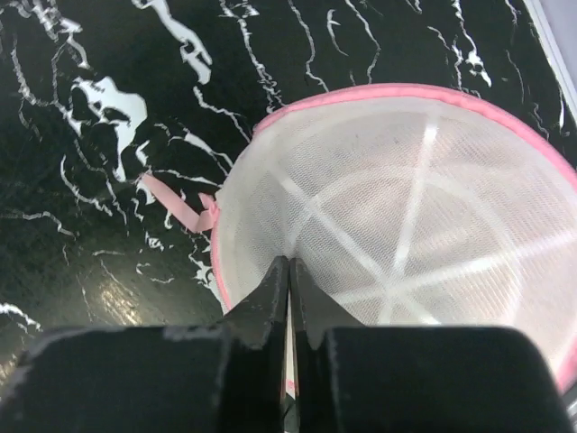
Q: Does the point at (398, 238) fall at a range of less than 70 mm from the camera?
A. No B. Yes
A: A. No
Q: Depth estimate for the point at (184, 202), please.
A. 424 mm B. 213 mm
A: B. 213 mm
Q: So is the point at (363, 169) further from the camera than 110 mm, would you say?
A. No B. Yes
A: B. Yes
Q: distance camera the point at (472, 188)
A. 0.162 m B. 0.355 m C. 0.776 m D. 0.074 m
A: A. 0.162 m
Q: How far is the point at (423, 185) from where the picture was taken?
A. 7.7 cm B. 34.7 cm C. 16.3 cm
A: C. 16.3 cm
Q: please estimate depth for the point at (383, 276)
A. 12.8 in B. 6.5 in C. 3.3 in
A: B. 6.5 in
